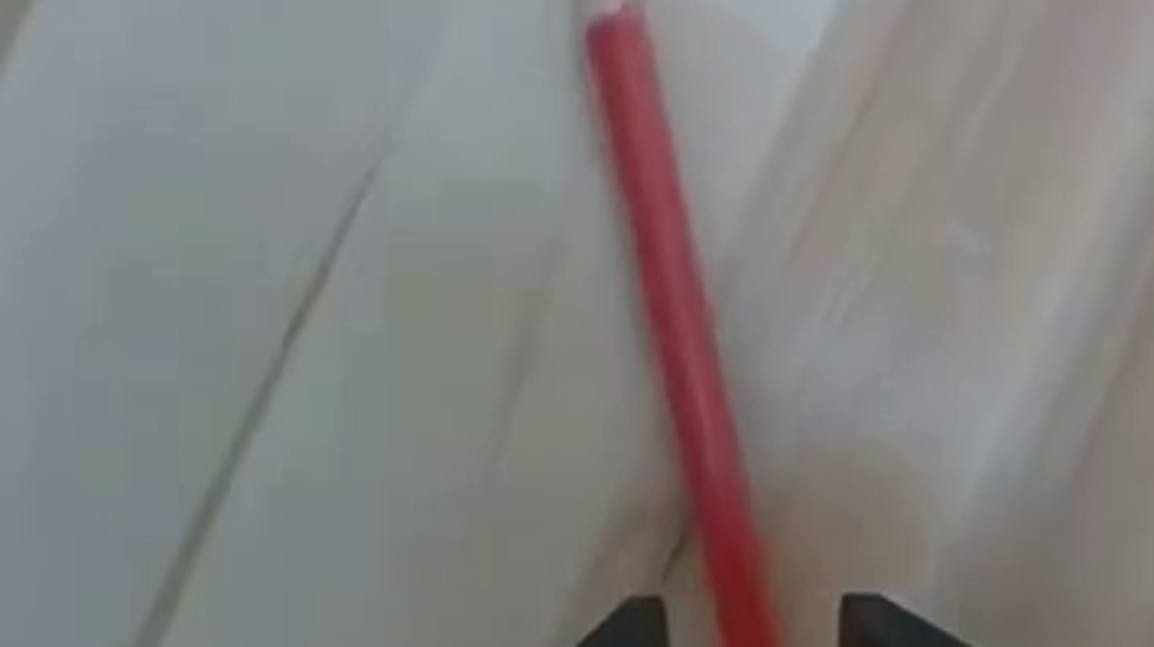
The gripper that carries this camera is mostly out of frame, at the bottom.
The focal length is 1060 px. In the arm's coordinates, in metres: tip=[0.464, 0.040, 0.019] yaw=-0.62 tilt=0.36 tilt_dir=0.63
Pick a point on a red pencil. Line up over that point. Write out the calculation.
Red pencil: pixel (616, 4)
Where the gripper would land: (713, 595)
Gap right in the picture ≈ -0.013 m
Gap up in the picture ≈ 0.075 m
Picture right, in the arm's axes = (cos(yaw), sin(yaw)) = (cos(-0.62), sin(-0.62)) = (0.814, -0.581)
Picture up, in the arm's axes = (-sin(yaw), cos(yaw)) = (0.581, 0.814)
Move = gap right * picture right + gap up * picture up = -0.013 * (0.814, -0.581) + 0.075 * (0.581, 0.814) = (0.033, 0.069) m
Target = tip + move = (0.464, 0.040) + (0.033, 0.069) = (0.497, 0.109) m
Length of the move = sqrt(0.033^2 + 0.069^2) = 0.076 m
Lined up before the move (within 0.02 m)? 0.076 >= 0.02, so no
